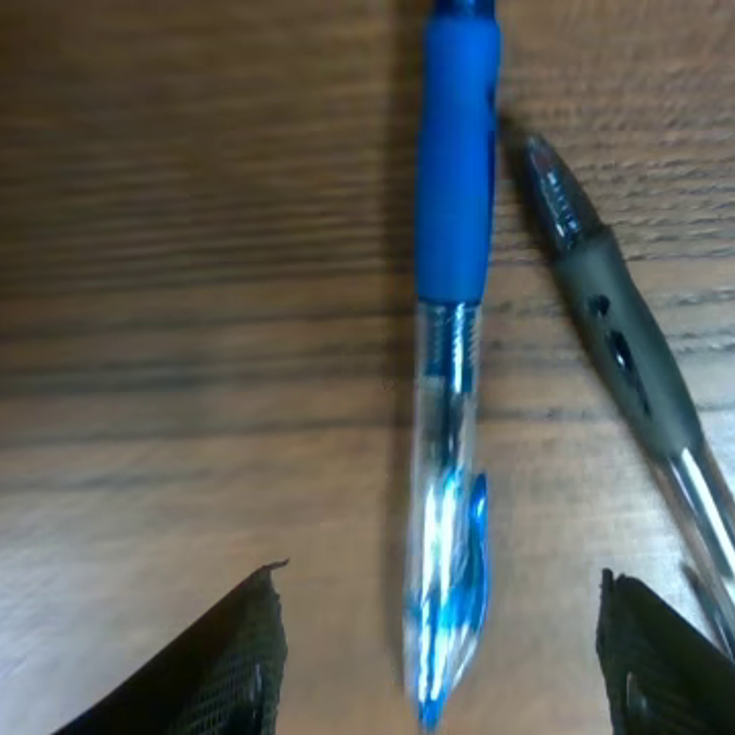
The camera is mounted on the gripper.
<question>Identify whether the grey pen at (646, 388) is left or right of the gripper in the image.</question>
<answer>Right.</answer>
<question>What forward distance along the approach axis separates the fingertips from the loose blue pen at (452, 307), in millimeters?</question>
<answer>29 mm.</answer>
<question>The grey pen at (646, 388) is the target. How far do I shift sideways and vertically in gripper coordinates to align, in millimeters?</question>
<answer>Right: 34 mm and up: 21 mm.</answer>
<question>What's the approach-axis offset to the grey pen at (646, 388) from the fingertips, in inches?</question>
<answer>1.1 in.</answer>
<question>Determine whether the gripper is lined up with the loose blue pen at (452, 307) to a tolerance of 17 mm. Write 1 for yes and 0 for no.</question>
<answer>0</answer>
